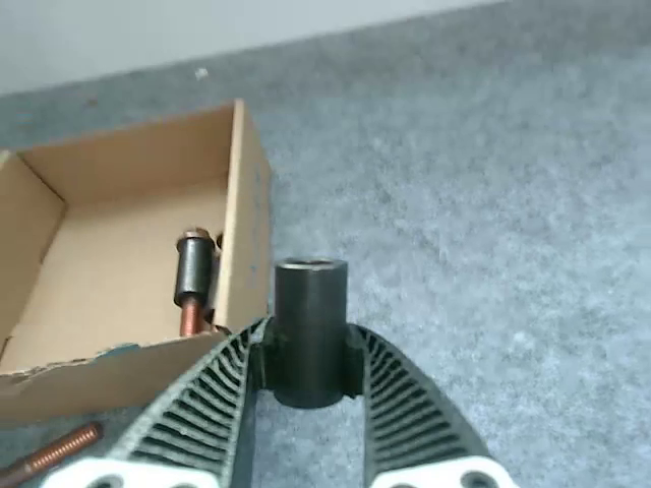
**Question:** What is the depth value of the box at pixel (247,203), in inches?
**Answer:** 8.9 inches.

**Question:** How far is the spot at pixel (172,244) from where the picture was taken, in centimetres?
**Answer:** 27.3 centimetres.

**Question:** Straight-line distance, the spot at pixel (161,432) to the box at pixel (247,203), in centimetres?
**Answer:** 15.4 centimetres.

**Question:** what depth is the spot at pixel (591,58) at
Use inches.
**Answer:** 12.0 inches.

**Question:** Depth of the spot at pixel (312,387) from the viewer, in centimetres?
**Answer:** 11.1 centimetres.

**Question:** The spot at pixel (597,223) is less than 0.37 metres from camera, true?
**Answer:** Yes.

